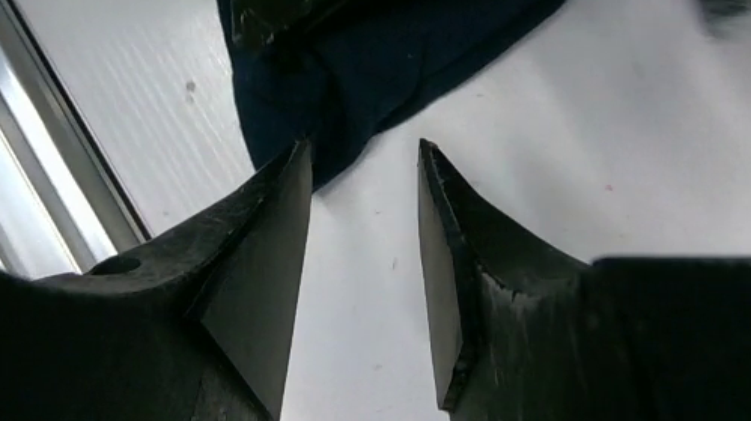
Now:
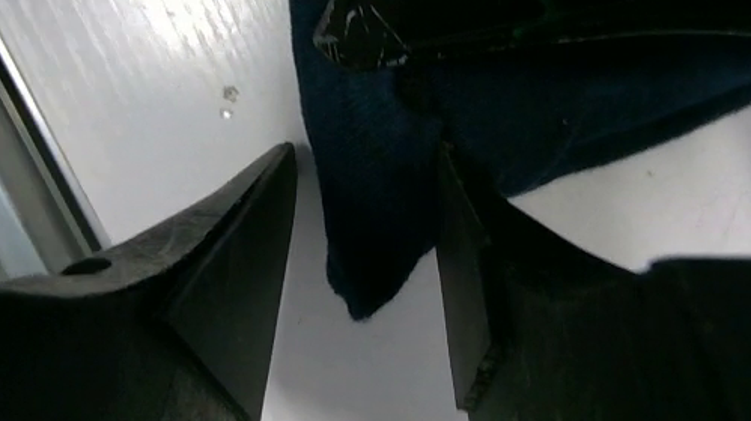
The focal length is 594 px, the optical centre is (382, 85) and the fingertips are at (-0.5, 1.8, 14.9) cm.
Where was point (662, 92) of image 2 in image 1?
[472, 19]
